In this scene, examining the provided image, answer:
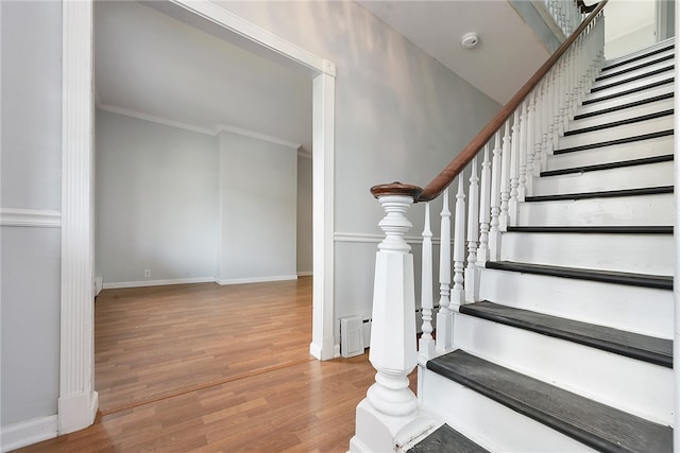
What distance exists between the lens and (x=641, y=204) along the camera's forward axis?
133 cm

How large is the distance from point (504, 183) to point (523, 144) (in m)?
0.45

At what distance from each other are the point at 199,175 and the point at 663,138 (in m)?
5.41

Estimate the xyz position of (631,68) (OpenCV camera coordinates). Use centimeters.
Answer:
(273, -148, 251)

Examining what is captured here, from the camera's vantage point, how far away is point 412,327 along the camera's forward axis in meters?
1.03

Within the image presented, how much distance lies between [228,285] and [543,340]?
173 inches

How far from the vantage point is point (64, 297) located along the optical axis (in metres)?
1.17

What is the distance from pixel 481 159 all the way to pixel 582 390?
2576 millimetres

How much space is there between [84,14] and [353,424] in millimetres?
2252

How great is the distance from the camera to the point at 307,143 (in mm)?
5332

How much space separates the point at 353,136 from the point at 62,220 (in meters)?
1.77

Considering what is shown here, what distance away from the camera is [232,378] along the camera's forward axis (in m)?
1.64

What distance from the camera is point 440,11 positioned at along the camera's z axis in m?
2.22

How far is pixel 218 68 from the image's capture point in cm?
289

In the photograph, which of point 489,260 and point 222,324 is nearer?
point 489,260

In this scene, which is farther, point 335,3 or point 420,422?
point 335,3

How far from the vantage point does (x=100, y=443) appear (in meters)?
1.13

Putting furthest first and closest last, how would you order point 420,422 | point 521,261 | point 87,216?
point 521,261 → point 87,216 → point 420,422

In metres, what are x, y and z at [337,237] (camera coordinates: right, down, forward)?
(-0.02, 0.08, 2.03)

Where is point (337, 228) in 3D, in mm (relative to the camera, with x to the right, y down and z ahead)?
(-20, 16, 2037)

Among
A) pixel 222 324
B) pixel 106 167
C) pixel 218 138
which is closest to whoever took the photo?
pixel 222 324

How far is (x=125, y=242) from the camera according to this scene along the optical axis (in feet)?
13.5
